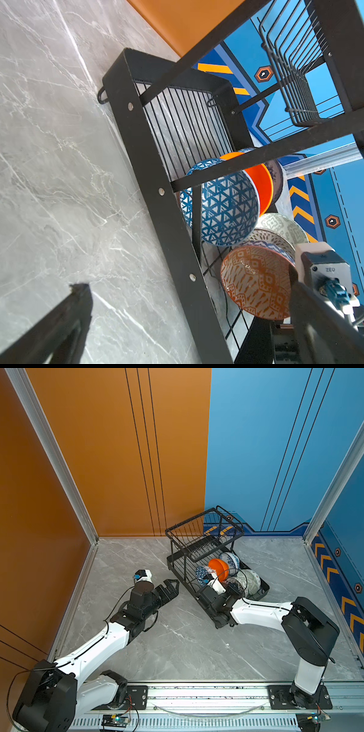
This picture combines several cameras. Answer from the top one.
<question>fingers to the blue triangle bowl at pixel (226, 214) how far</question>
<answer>~7.8 in</answer>
